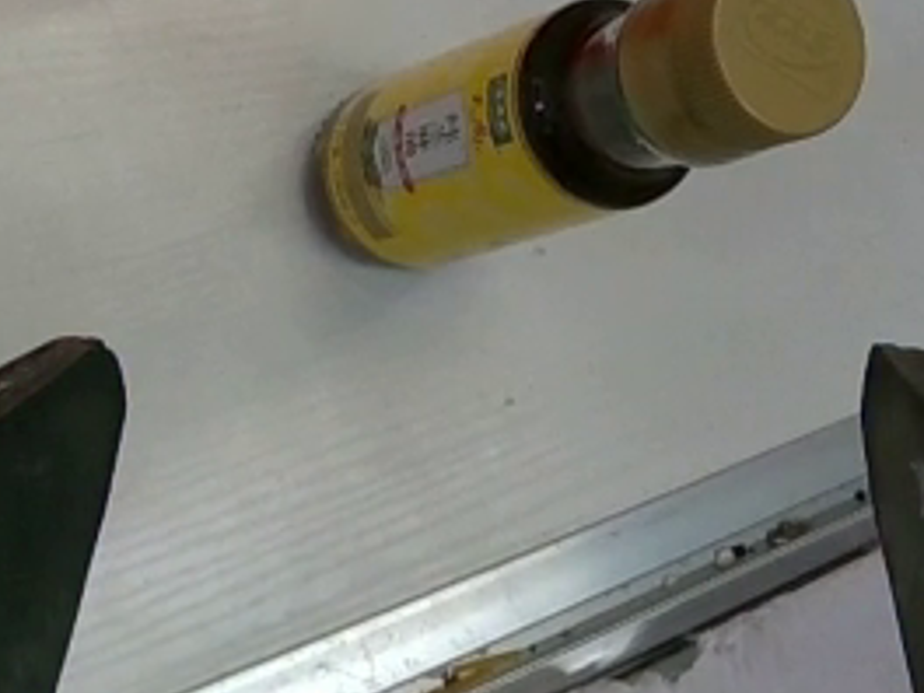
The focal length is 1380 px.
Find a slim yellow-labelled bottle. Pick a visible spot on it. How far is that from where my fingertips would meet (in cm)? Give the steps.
Where the fingertips would meet: at (483, 374), depth ≈ 14.9 cm
Slim yellow-labelled bottle: at (565, 120), depth ≈ 22.5 cm
Forward = object depth − fingertip depth = 22.5 − 14.9 = 7.6 cm
Right of the fingertips ≈ 1.1 cm
Down from the fingertips ≈ -3.3 cm
Straight-line distance = √(forward² + right² + down²) = √(7.6² + 1.1² + (-3.3)²) = 8.4 cm
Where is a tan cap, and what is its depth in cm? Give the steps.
Position in the image: (743, 57)
Edges: (624, 96), (860, 17)
Apparent size = √((860 − 624)² + (96 − 17)²) = 249 px
Actual size ≈ 3.6 cm
Distance from the camera = focal length × actual size ÷ apparent size = 1380 × 3.6 ÷ 249 = 20.0 cm
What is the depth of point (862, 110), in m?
0.398
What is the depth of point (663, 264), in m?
0.361
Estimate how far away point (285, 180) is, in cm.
31.6
